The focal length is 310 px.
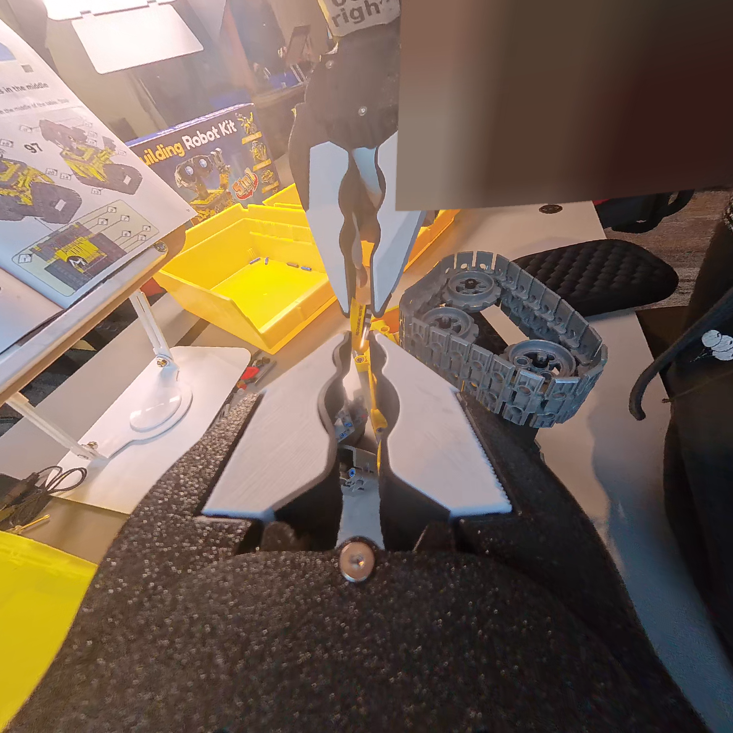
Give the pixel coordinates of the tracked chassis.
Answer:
(504, 349)

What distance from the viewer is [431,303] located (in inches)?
8.29

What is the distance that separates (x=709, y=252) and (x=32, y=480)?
64.6 cm

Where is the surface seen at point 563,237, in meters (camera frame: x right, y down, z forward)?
(0.300, -0.197, 0.469)

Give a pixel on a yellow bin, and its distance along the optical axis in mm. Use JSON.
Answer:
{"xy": [254, 285], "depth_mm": 557}

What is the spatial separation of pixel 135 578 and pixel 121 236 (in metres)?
0.335

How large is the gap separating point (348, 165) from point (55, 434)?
0.358 metres

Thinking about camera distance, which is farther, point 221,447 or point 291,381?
point 291,381

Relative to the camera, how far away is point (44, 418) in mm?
269

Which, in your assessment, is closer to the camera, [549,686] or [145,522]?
[549,686]

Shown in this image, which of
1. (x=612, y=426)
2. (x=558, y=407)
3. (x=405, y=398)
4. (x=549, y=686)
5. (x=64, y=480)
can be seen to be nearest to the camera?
(x=549, y=686)

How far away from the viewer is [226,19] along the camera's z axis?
533mm

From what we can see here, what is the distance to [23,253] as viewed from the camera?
233mm

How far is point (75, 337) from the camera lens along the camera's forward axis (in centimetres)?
25.8

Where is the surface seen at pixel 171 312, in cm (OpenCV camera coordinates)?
(-35.1, -9.7, 55.4)

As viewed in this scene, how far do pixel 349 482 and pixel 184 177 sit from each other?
0.611 m

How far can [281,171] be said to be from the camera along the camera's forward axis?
2.801ft

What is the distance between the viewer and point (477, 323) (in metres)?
0.210

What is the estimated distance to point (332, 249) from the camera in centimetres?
16.5
